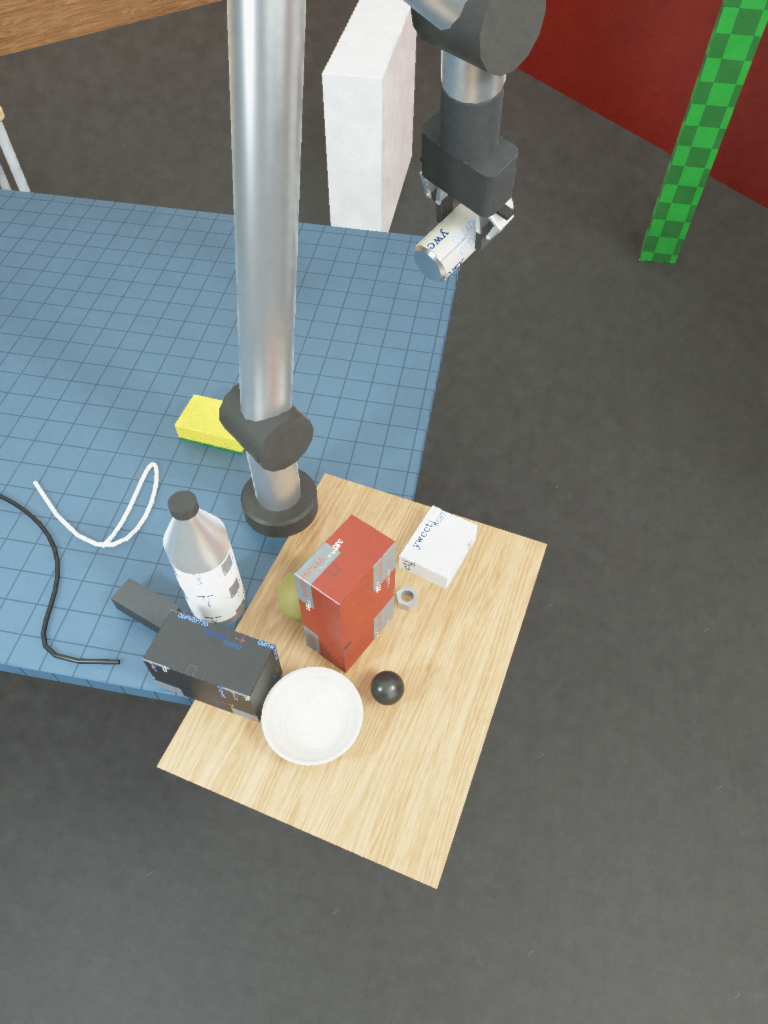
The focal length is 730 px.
> Does the box at 438,546 appear closer to the camera than the ball at 387,688 in this picture?
no
> What's the z-distance of the spot at 304,511 from the camera?
roughly 98 centimeters
> depth from camera for the spot at 253,655
roughly 81 centimeters
> What's the depth of the spot at 311,687 in this frame?
roughly 86 centimeters
